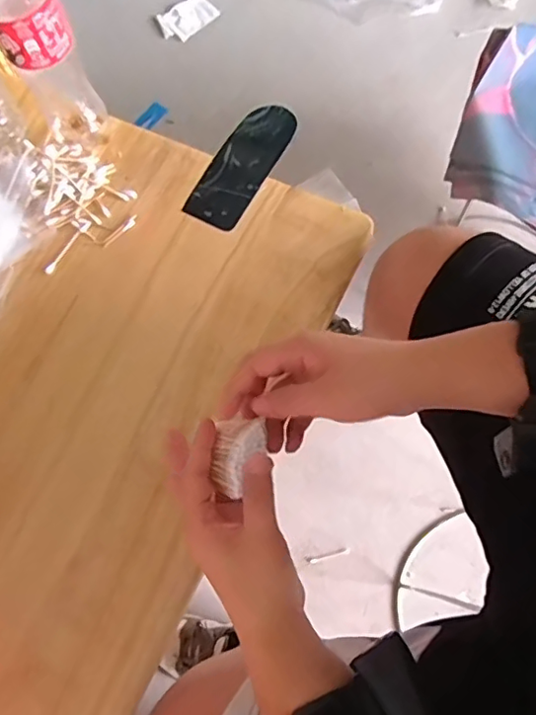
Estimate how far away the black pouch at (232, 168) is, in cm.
58.7
